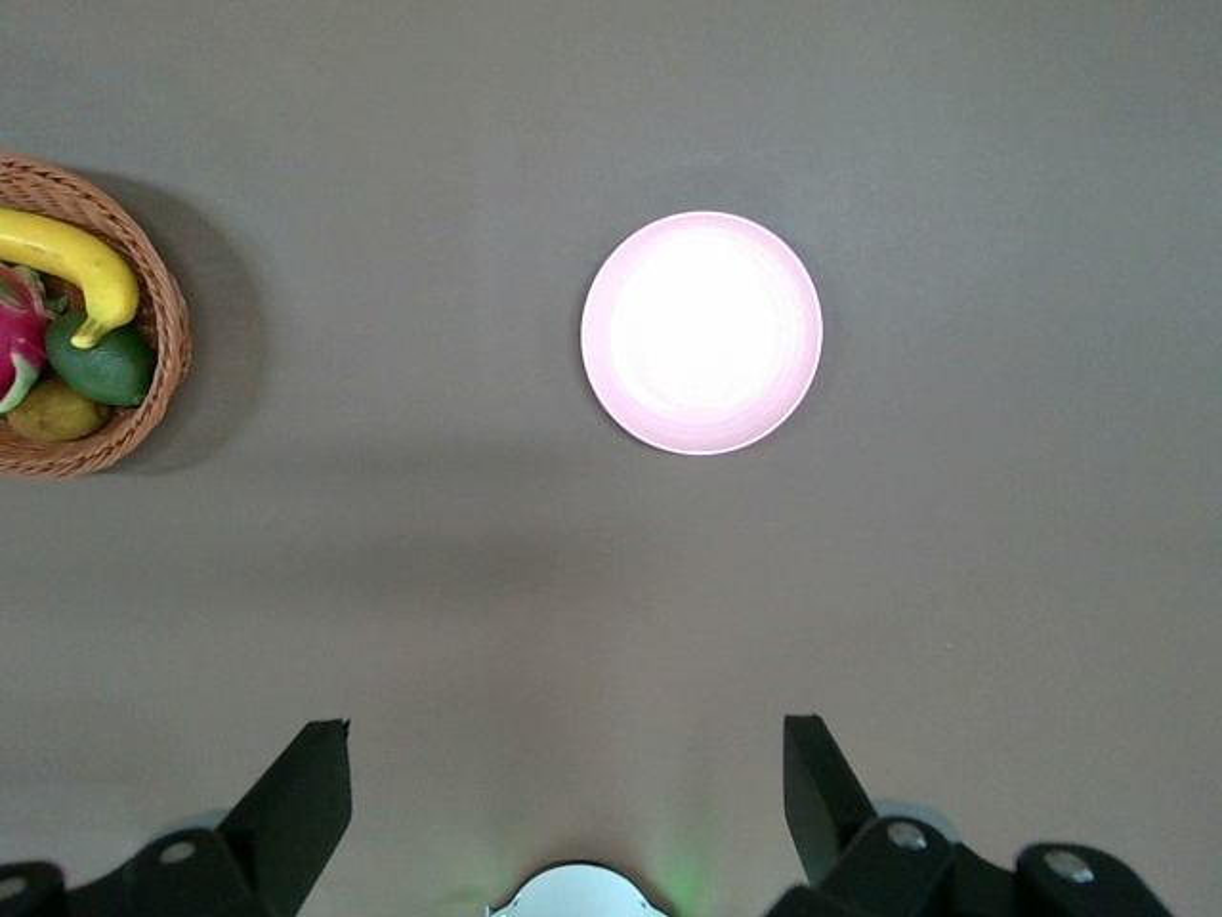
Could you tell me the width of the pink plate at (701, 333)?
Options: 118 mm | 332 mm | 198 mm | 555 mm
198 mm
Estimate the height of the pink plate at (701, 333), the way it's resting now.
19 mm
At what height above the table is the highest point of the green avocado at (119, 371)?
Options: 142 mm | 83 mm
83 mm
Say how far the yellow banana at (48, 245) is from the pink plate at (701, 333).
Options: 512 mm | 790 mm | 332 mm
512 mm
